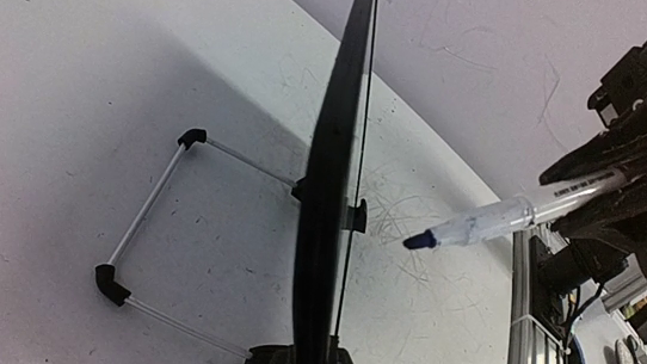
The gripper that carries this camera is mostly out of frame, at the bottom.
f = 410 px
You're looking through the wrist camera. How would you move to aim straight at the marker near (x=552, y=202)?
(a) 2.4 inches to the right, 1.4 inches up
(b) 2.4 inches to the right, 1.4 inches down
(c) 2.4 inches to the left, 1.4 inches up
(d) 2.4 inches to the left, 1.4 inches down
a
Please estimate how far the marker near (x=552, y=202) lies ahead of the gripper tips along its pointing axis.
0.7 inches.
